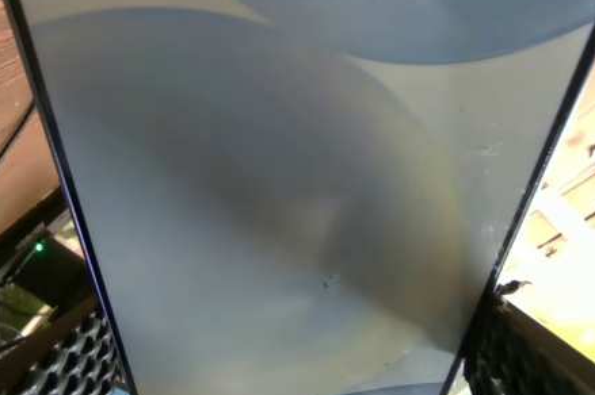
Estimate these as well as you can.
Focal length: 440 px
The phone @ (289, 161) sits 4.3 centimeters from the gripper's fingertips.
